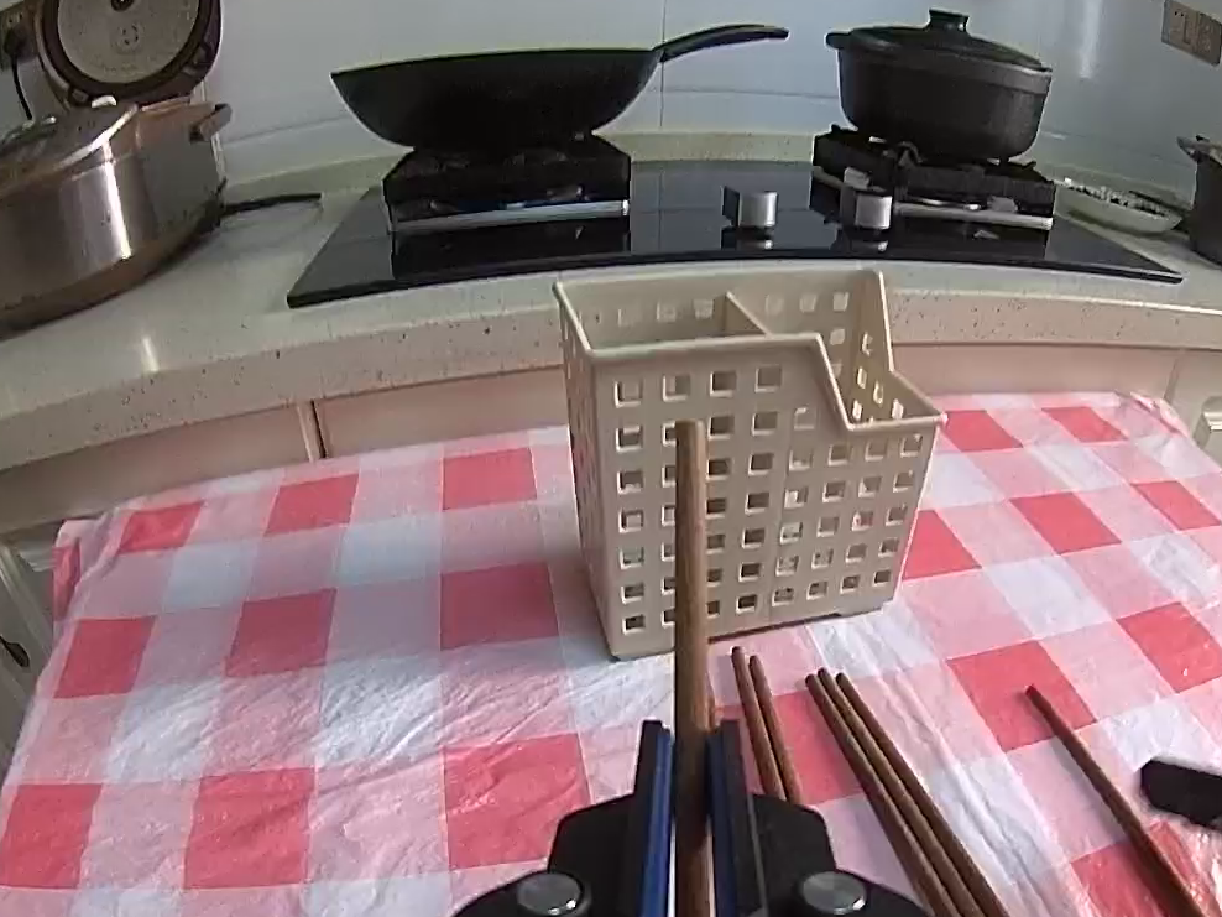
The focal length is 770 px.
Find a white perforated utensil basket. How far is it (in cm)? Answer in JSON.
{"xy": [821, 446], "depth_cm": 29.5}
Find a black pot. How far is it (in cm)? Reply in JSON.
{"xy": [939, 88], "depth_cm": 61.0}
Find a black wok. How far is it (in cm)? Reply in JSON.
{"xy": [485, 99], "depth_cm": 51.8}
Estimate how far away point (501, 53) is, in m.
0.474
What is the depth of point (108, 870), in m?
0.227
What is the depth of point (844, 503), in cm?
31.8
